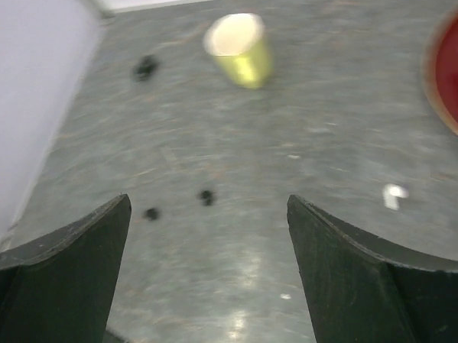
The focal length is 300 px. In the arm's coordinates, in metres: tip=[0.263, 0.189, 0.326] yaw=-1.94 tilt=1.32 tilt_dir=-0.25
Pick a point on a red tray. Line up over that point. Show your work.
Red tray: pixel (441, 64)
Going straight down, the gripper lands at: (308, 261)
Error right in the picture ~ 0.220 m
Error up in the picture ~ 0.252 m
Picture right, in the arm's axes = (cos(yaw), sin(yaw)) = (cos(-1.94), sin(-1.94)) = (-0.361, -0.933)
Picture up, in the arm's axes = (-sin(yaw), cos(yaw)) = (0.933, -0.361)
Move = error right * picture right + error up * picture up = 0.220 * (-0.361, -0.933) + 0.252 * (0.933, -0.361) = (0.156, -0.296) m
New position = tip + move = (0.263, 0.189) + (0.156, -0.296) = (0.419, -0.107) m
Length of the move = sqrt(0.156**2 + (-0.296)**2) = 0.335 m
Lined up already (within 0.02 m)? 0.335 >= 0.02, so no
